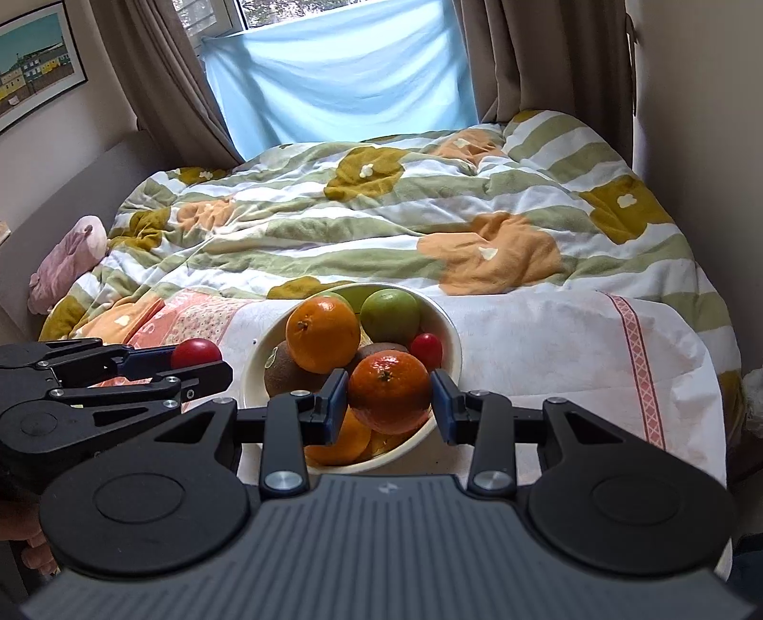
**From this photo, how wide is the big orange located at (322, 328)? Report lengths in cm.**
5.9 centimeters

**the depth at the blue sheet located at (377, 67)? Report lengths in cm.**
125.9 centimeters

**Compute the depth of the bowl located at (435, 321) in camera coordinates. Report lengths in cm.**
31.5 centimeters

